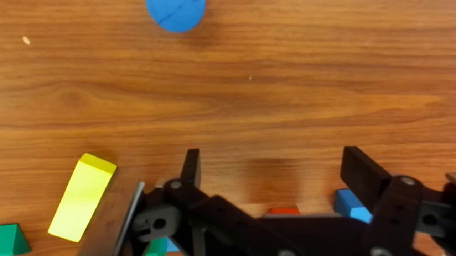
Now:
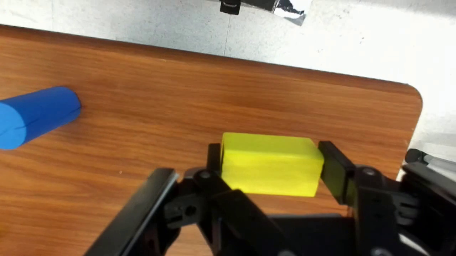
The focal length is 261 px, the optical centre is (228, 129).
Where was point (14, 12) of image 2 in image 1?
out of view
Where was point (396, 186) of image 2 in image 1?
on the gripper
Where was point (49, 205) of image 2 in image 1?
[173, 129]
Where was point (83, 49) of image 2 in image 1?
out of view
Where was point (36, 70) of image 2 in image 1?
out of view
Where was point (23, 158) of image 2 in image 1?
[142, 77]
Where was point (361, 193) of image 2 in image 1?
on the gripper
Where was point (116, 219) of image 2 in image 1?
on the gripper
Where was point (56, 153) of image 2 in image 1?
[179, 66]
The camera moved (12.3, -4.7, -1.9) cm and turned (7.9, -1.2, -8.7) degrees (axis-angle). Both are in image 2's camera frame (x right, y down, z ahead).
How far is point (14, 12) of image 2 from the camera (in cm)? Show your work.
In image 1: out of view, so can't triangulate
Depth by eye ≈ 91.6 cm
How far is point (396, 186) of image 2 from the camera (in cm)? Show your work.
In image 1: it moves with the camera, so can't triangulate
Depth by eye ≈ 11.9 cm
